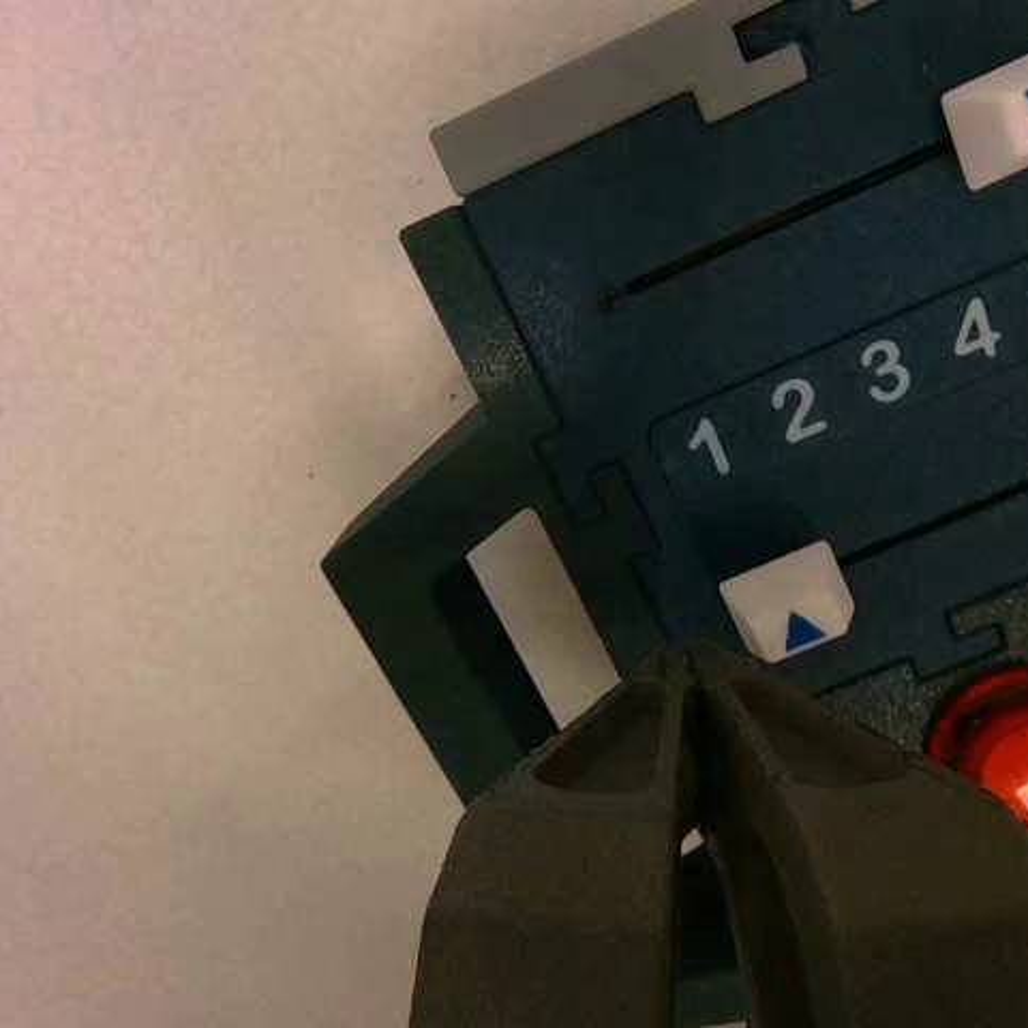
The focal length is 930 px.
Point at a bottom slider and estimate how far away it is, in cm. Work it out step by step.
Pixel: (787, 602)
Edge pixels: (736, 627), (844, 581)
Apparent span = √((844 − 736)² + (627 − 581)²) = 117 px
Actual span ≈ 1.9 cm
Distance from the camera = focal length × actual span ÷ apparent span = 930 × 1.9 ÷ 117 = 15.1 cm
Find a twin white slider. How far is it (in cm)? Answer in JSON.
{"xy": [1024, 112], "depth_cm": 12.0}
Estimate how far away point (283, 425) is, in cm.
23.3
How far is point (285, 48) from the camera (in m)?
0.206
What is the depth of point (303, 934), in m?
0.286
